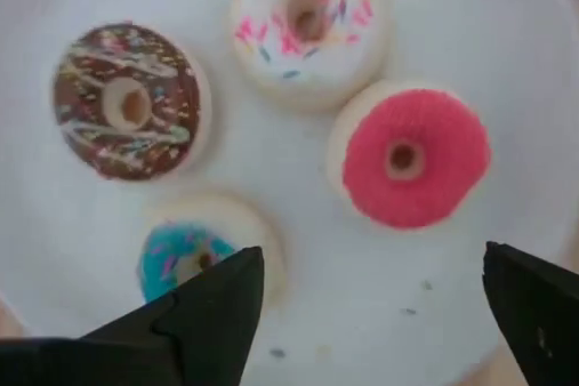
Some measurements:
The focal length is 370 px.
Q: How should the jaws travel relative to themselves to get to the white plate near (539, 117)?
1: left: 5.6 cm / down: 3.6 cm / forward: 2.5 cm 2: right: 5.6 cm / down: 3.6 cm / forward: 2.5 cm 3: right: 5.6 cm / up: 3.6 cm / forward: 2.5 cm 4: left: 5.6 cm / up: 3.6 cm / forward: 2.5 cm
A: 3
